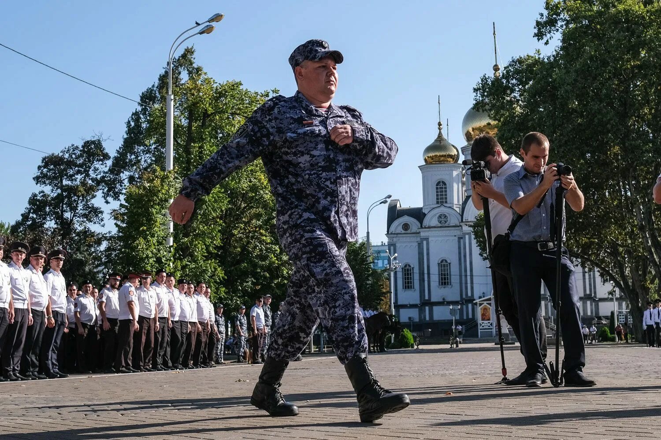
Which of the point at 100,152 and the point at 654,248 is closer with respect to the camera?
the point at 654,248

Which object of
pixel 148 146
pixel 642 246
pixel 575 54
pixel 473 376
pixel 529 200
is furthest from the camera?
pixel 148 146

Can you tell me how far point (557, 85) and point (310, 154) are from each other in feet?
102

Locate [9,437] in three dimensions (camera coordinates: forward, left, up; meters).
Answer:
(4.60, 1.63, -1.10)

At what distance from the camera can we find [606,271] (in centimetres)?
4603

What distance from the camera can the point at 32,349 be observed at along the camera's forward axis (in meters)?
14.4

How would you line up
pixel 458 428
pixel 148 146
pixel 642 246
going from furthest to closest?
pixel 148 146 > pixel 642 246 > pixel 458 428

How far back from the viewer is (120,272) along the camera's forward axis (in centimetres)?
2209

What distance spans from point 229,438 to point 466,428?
3.78ft

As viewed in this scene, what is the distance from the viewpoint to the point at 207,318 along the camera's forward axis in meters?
20.9

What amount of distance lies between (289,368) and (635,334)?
37680mm

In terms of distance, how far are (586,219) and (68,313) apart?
90.4 ft

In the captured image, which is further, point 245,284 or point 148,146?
point 148,146

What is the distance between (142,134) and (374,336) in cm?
2459

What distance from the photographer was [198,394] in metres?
7.91

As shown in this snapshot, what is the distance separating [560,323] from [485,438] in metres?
3.40

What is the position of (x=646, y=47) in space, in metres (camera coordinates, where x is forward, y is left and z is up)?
(33.06, -11.50, 6.29)

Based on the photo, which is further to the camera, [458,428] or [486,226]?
[486,226]

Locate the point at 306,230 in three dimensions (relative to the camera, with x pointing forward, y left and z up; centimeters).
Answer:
(493, 13, -6)

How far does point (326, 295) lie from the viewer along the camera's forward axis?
16.0 ft

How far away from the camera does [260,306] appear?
86.0 feet

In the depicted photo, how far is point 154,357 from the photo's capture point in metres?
18.1

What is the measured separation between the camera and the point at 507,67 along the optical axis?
129ft
